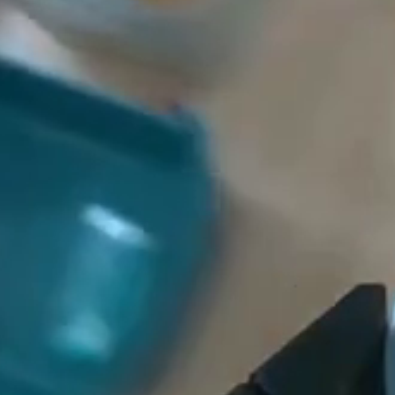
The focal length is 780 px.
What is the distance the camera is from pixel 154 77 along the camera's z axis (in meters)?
0.417

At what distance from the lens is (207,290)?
37.4 centimetres

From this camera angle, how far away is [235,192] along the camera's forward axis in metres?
0.384

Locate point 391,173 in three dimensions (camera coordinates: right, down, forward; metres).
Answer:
(0.091, -0.011, 0.361)

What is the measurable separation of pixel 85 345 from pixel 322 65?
17.4 cm

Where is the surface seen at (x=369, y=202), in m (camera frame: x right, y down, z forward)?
(0.081, 0.002, 0.361)

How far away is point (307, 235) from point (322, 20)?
0.376ft

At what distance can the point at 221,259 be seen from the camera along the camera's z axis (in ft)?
1.236

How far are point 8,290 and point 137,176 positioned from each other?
0.079m

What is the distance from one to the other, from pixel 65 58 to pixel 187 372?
0.591 ft

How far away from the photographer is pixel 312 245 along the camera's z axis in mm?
364

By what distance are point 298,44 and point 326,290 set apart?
0.129 m

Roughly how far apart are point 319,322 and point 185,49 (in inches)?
12.28

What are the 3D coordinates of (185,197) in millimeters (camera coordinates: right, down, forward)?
(-4, 0, 389)

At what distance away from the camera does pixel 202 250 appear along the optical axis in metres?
0.379

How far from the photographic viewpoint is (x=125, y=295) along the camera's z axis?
38.2 cm

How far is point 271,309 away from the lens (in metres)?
0.361

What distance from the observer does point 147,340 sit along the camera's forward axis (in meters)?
0.370
